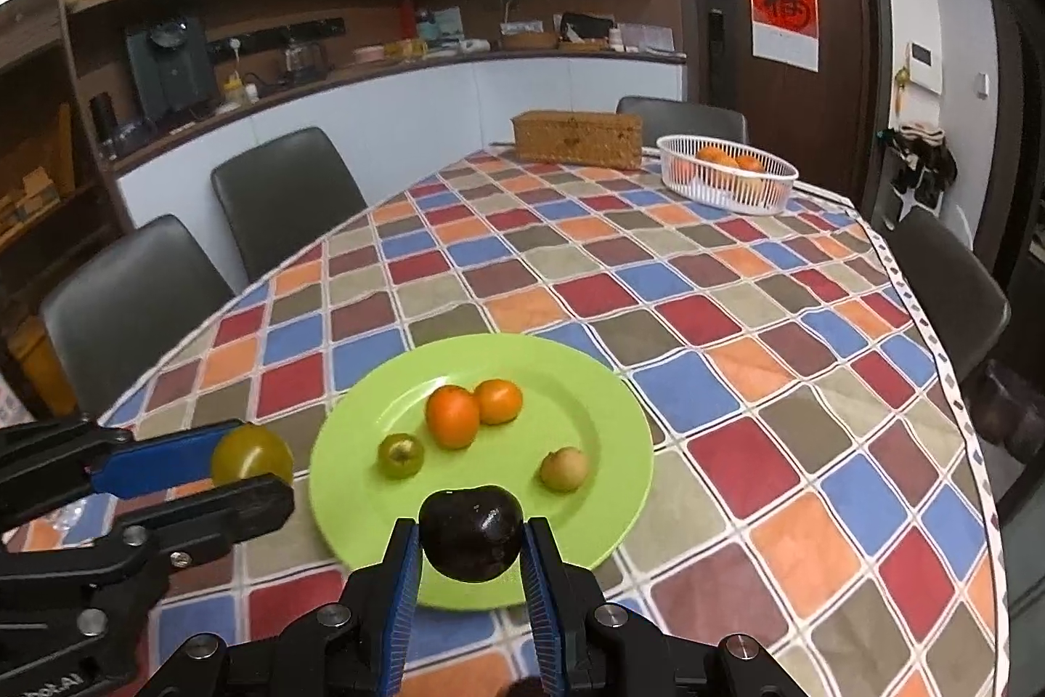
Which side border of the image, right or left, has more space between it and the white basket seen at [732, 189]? Left.
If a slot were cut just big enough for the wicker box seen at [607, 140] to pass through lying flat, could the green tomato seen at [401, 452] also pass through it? Yes.
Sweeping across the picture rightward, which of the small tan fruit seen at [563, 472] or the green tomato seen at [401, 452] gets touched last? The small tan fruit.
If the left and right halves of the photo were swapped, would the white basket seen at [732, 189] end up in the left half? Yes.
